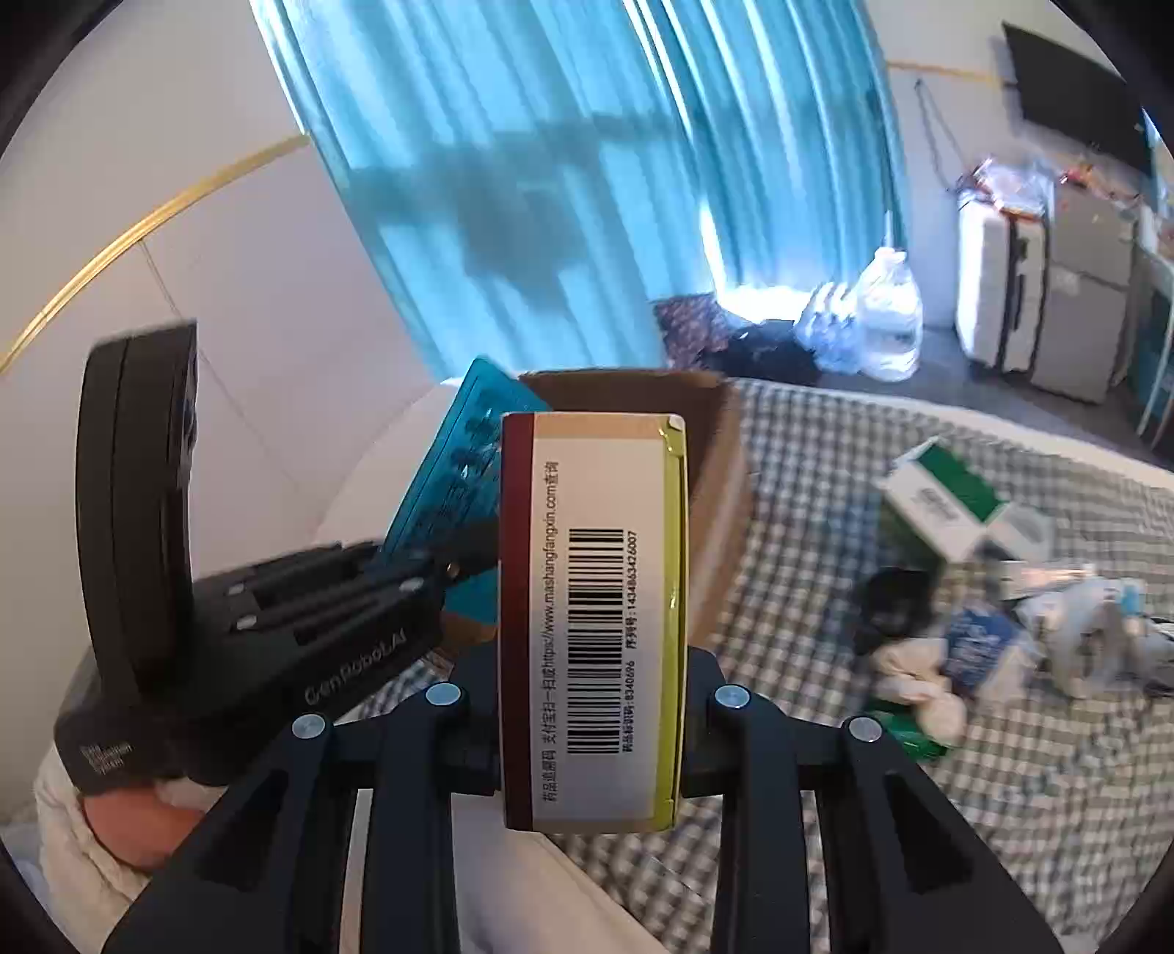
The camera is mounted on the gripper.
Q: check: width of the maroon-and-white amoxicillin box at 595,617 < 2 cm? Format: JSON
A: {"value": false}
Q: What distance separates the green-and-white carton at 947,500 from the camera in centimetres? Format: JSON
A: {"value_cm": 25.5}
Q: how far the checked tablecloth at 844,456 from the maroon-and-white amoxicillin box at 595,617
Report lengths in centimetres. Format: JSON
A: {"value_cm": 41.8}
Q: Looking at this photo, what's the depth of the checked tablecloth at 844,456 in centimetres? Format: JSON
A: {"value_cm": 39.9}
